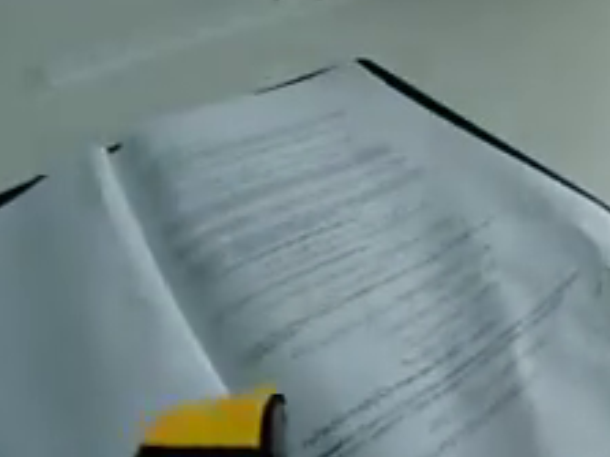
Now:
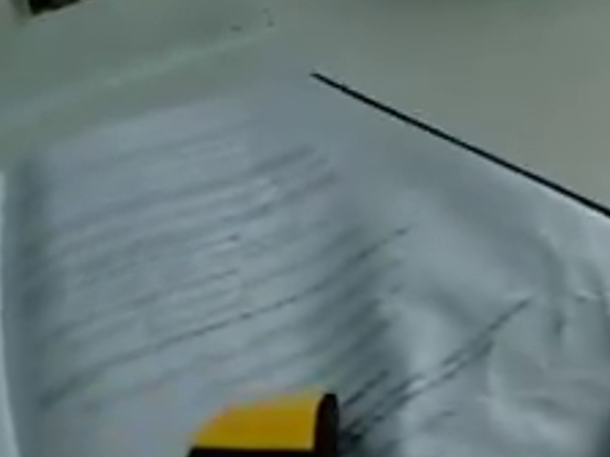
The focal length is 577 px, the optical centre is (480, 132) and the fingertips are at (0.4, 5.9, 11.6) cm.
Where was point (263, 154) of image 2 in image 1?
[354, 148]
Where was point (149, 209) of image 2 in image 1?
[271, 193]
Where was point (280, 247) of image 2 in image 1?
[391, 232]
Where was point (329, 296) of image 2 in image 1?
[432, 272]
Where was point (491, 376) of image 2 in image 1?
[548, 350]
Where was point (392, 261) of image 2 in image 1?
[483, 246]
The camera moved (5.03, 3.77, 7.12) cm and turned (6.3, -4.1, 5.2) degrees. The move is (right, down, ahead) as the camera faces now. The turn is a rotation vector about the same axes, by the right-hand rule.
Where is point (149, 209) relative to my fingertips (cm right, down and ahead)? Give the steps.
Same point in image 1: (271, 193)
Lens distortion: too large to triangulate
Depth ≈ 19.4 cm
Right of the camera ≈ -12.7 cm
Down from the camera ≈ 3.0 cm
Offset = (right, down, depth) - fingertips = (-12.7, 3.0, 19.4) - (0.4, 5.9, 11.6) = (-13.1, -2.9, 7.8) cm
Is that point where the fingertips would close? no
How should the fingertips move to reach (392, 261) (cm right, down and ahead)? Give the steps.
Same point in image 1: (483, 246)
Lens distortion: small
Without the rotation = (483, 246) rotated by (-6.3, 4.1, -5.2) degrees = (539, 311)
Shift in x = 539 - 392 = 147 px
Pixels from centre = 539 - 480 = 59 px
Depth = (focal length * move right - pixels from centre * move ahead) / shift = (577 * 5.03 - 59 * 7.12) / 147 = (2902.31 - 420.08) / 147 = 2482.23 / 147 = 16.9 cm
Right of the camera = (x - centre x) * depth / focal length = (392 - 480) * 16.9 / 577 = -2.6 cm
Down from the camera = (y - centre y) * depth / focal length = (261 - 132) * 16.9 / 577 = 3.8 cm
Offset = (right, down, depth) - fingertips = (-2.6, 3.8, 16.9) - (0.4, 5.9, 11.6) = (-3.0, -2.1, 5.3) cm
Is that point where the fingertips would close? no
